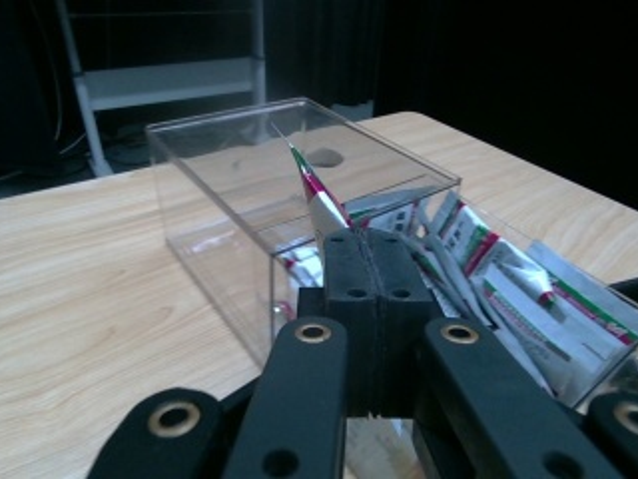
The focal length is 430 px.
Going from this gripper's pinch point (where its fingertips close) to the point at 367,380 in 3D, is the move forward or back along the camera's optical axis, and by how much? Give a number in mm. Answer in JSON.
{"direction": "back", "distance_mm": 31}

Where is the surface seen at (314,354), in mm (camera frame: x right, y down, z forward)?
(-1, 18, 66)

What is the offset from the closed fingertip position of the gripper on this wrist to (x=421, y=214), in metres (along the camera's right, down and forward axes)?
(0.067, -0.026, 0.207)

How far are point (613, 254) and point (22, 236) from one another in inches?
22.41

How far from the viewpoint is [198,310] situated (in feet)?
1.10

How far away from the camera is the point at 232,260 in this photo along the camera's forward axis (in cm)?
27.0

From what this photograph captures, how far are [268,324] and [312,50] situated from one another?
200.3cm

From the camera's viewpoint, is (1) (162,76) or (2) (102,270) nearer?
(2) (102,270)

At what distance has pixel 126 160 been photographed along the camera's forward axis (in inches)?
71.35

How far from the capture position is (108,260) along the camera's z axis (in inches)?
14.69

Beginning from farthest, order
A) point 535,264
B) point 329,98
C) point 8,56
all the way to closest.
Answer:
point 329,98 → point 8,56 → point 535,264

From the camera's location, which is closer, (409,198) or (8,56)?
(409,198)

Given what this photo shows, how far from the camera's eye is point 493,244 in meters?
0.24

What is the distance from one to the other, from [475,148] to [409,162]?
0.34 metres

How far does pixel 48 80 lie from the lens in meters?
1.57

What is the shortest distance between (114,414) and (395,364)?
0.787 ft

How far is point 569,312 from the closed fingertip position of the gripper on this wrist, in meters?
0.18

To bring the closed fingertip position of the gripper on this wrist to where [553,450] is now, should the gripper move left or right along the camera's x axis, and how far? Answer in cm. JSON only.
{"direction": "right", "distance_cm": 1.7}

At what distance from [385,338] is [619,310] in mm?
199

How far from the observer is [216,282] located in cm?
31.2

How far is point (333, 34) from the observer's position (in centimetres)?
202.0

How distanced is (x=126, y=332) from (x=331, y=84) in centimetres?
203.5

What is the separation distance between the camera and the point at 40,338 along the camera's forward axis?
0.30 meters

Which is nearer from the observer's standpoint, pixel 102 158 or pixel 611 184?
pixel 611 184

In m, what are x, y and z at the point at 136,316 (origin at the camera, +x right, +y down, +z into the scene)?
(-0.137, 0.058, 0.324)

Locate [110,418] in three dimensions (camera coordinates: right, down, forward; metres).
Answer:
(-0.125, 0.107, 0.258)

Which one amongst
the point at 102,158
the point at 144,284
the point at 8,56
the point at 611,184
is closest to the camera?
the point at 144,284
